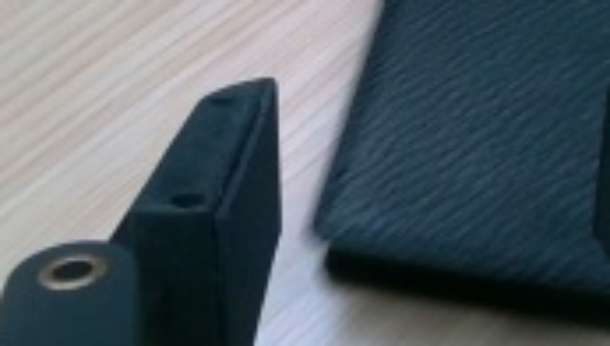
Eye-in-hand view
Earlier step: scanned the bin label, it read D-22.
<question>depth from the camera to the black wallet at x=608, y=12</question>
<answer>163 mm</answer>
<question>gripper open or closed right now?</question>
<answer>It looks open, with nothing held against the finger on the left.</answer>
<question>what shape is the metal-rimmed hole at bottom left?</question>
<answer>round, a ring</answer>
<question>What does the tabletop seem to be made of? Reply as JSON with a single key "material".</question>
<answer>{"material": "wood or wood-look laminate"}</answer>
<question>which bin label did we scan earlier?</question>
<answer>D-22</answer>
